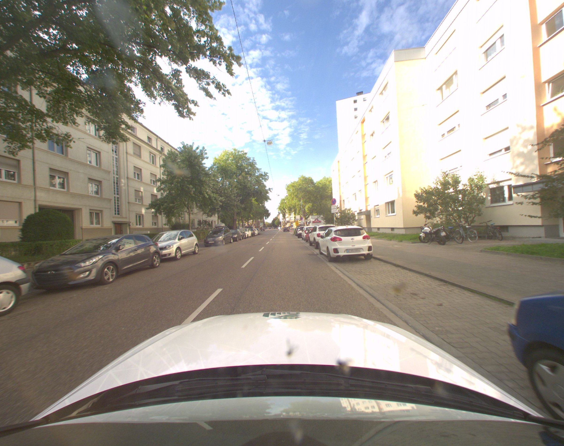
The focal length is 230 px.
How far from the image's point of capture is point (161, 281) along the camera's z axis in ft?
20.8

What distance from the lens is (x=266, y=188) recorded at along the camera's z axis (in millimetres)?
50716

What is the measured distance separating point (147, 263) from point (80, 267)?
2.74 metres

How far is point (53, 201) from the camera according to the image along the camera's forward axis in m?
18.1

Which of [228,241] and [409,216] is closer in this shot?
[409,216]

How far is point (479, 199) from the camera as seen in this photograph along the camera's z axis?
41.1 feet

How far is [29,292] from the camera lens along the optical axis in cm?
487

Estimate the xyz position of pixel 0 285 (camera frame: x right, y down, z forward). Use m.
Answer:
(-5.42, 1.18, 4.28)

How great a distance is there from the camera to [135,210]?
28484mm

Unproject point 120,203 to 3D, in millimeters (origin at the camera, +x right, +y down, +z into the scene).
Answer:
(-18897, -2184, 26313)

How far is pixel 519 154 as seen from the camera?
1186 centimetres

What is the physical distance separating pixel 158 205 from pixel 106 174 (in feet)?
21.3

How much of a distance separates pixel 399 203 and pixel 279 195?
3451 cm

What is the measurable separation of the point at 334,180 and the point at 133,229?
138 ft

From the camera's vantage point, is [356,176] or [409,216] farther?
[356,176]

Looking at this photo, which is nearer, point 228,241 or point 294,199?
point 228,241

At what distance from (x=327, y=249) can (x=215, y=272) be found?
4500mm

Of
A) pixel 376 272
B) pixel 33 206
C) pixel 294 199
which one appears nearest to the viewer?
pixel 376 272

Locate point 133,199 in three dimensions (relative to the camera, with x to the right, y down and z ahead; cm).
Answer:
(-1859, -290, 2822)

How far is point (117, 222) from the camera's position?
24.8 metres

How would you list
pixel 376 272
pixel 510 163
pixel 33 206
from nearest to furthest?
pixel 376 272 → pixel 510 163 → pixel 33 206

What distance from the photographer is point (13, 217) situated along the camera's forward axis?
51.0 feet

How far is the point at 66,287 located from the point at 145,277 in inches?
74.5
